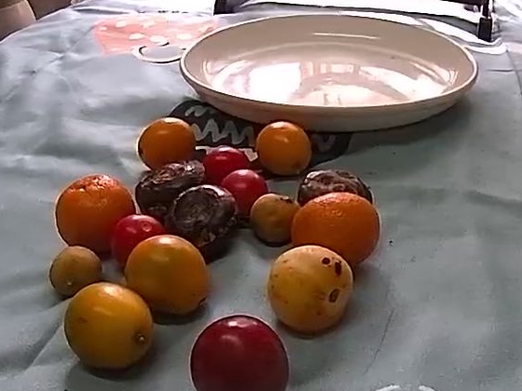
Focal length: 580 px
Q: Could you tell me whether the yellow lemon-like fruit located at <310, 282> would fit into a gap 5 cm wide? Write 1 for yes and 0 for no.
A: 1
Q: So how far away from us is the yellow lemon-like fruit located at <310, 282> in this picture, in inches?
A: The yellow lemon-like fruit located at <310, 282> sits about 9.7 in away.
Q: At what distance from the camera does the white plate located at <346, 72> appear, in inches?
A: It's about 19.8 in away.
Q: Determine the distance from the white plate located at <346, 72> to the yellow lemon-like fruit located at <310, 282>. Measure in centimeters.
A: The distance is about 31.7 cm.
